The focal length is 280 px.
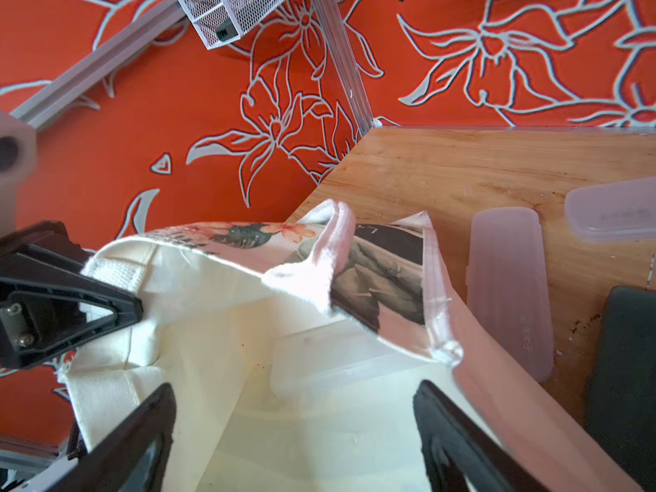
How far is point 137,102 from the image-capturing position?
442 millimetres

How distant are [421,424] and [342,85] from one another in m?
0.775

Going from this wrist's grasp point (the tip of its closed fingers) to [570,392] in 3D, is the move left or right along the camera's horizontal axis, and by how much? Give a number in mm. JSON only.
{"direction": "right", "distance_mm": 237}

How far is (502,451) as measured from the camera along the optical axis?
0.073 metres

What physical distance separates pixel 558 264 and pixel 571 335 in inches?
3.32

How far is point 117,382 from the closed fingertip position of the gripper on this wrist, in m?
0.160

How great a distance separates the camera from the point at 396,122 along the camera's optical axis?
2.468 feet

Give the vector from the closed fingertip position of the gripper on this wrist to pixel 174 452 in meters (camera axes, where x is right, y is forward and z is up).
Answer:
(-0.112, 0.114, -0.105)

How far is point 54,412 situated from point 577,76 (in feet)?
3.497

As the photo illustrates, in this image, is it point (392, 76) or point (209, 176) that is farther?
point (392, 76)

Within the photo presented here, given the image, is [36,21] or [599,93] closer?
[36,21]

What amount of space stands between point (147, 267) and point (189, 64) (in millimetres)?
469

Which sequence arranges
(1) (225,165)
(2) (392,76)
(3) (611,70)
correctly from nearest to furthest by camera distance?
(3) (611,70), (1) (225,165), (2) (392,76)

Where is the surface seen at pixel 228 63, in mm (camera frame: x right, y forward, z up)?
(-201, 526, 342)

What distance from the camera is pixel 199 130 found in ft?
1.716

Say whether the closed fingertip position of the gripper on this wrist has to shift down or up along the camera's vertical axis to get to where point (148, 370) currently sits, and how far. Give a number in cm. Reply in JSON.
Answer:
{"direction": "down", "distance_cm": 3.7}

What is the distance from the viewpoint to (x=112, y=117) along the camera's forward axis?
1.389 ft

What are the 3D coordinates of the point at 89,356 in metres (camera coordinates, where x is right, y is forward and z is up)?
(-0.161, 0.170, -0.070)

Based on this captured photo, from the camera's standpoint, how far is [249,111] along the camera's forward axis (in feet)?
1.910

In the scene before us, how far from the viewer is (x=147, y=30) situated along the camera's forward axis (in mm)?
410

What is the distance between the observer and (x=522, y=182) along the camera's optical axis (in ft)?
1.521

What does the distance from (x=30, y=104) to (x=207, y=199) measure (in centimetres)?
29.6

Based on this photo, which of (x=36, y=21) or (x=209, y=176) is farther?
(x=209, y=176)

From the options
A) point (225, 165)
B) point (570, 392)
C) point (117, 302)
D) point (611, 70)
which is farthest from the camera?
point (225, 165)

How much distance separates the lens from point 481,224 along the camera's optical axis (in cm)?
43.6

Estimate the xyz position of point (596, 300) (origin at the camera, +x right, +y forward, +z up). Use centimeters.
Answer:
(28.1, 33.0, -5.4)

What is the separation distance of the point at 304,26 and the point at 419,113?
0.327 meters
